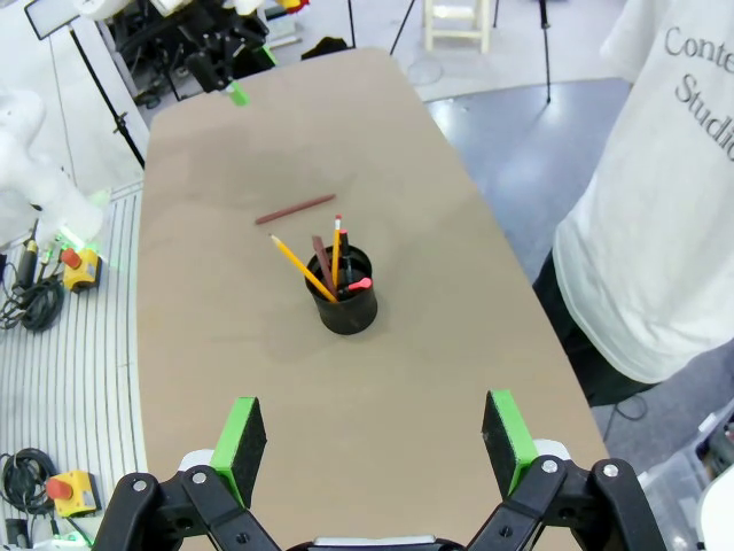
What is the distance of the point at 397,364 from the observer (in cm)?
53.9

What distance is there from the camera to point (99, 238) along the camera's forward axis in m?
0.879

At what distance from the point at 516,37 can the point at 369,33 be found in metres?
1.101

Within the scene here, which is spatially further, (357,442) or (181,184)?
(181,184)

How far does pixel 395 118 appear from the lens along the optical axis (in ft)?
2.547

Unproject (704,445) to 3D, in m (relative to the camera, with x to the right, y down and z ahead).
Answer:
(1.201, 0.564, 1.047)

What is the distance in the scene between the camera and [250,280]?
625 mm

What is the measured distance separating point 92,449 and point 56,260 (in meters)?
0.472

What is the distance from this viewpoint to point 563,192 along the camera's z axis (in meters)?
1.842

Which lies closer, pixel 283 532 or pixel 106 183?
pixel 283 532

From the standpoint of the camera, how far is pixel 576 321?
0.650 metres

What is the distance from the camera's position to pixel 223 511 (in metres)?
0.081

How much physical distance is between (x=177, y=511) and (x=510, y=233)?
5.993 feet

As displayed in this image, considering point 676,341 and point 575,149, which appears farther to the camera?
point 575,149

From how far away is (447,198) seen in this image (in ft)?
2.184

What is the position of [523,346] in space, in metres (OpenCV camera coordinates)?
(0.211, 0.079, 0.532)

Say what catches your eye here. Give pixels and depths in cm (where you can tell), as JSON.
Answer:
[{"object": "reddish-brown pen", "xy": [295, 209], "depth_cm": 68.2}, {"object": "yellow box", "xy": [57, 495], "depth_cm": 50.0}, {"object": "black mesh pen holder", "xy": [342, 301]}]

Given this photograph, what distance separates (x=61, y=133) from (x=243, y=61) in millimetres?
949
